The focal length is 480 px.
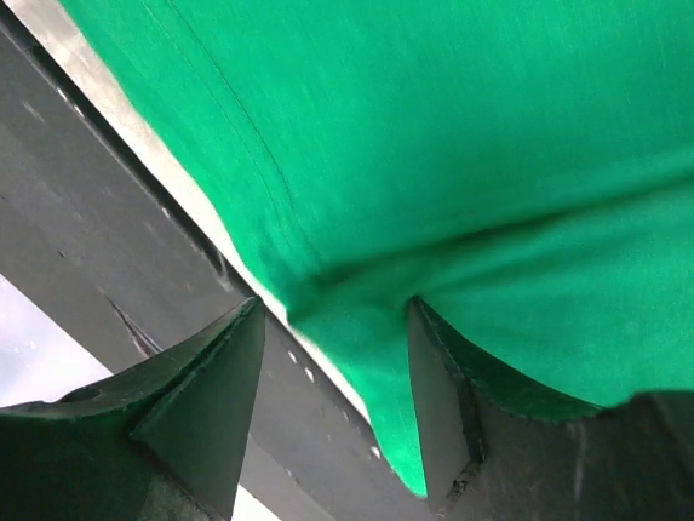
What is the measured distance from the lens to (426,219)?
0.127 meters

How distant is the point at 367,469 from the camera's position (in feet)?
0.750

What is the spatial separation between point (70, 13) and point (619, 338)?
6.90 inches

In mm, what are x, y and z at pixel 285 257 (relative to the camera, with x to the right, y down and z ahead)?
(-19, -1, 149)

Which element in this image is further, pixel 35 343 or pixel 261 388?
pixel 35 343

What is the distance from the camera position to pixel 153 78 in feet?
0.428

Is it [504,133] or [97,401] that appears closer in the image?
[97,401]

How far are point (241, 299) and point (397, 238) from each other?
0.247 feet

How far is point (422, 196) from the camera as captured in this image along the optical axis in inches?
4.87

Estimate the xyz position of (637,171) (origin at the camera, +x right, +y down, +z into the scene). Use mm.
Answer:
(64, -20, 104)

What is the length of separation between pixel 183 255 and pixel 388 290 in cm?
8.0

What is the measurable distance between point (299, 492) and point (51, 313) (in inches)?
6.33

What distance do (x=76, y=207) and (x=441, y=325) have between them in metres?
0.142

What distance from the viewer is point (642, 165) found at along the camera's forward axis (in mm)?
102

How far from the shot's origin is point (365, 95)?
114 mm

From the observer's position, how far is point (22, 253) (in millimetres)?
207

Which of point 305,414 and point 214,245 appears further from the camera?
point 305,414

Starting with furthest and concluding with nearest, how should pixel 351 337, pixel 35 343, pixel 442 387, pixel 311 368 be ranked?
pixel 35 343, pixel 311 368, pixel 351 337, pixel 442 387

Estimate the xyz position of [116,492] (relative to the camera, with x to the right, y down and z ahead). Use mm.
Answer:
(-30, 30, 61)

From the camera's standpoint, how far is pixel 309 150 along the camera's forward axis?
12.7 cm

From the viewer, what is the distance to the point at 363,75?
0.365 feet

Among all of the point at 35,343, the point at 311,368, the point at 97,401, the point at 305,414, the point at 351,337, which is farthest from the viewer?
the point at 35,343

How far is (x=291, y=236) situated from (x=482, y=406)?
0.087 metres
